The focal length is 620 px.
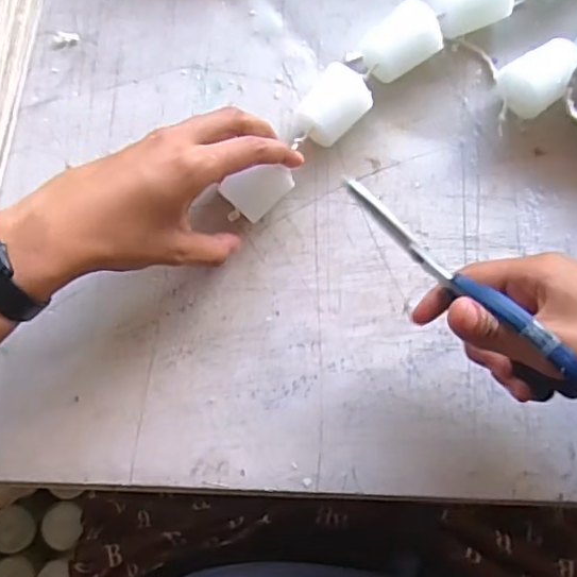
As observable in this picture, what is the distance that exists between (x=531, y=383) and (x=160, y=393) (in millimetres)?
228

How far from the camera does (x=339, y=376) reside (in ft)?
1.35

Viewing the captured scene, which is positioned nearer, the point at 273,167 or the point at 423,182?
the point at 273,167

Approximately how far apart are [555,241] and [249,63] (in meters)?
0.25

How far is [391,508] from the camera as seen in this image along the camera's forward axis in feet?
1.57

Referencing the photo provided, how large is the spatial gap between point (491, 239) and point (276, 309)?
0.514 feet

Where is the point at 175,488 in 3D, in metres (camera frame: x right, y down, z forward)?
(-0.073, 0.130, 0.400)

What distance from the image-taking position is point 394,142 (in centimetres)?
43.8

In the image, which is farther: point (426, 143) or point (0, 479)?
point (426, 143)

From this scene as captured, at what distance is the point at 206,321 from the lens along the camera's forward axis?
41.4cm

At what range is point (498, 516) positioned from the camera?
485mm

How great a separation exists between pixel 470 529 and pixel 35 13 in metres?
0.49

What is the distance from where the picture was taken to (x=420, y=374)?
1.362 ft

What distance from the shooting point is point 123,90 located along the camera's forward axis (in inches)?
17.06

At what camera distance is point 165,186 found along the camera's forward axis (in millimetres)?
330

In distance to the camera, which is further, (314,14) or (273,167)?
(314,14)

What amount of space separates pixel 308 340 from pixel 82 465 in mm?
168

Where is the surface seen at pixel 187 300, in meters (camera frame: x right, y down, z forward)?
(-0.068, 0.008, 0.416)

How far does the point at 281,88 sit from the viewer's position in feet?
1.44

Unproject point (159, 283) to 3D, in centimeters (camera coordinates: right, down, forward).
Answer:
(-8.7, -0.4, 41.6)

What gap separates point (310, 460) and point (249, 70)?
27.2 cm
